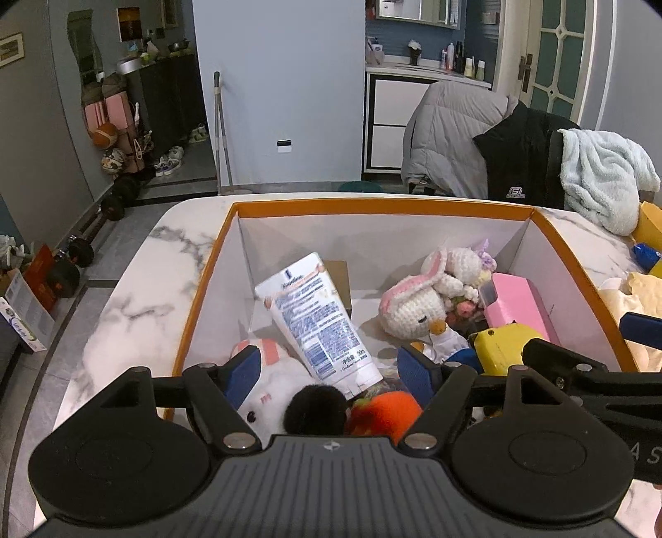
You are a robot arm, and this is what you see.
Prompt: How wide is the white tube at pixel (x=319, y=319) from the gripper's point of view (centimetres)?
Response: 5.0 centimetres

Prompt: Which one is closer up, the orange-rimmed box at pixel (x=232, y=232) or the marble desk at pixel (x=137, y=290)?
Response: the orange-rimmed box

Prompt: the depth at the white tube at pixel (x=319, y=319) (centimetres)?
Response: 23.3 centimetres

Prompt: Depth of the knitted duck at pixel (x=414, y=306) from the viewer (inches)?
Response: 10.1 inches

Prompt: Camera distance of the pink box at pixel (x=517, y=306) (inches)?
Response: 9.0 inches

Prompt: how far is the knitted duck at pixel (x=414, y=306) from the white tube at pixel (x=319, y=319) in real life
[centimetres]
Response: 8.3 centimetres

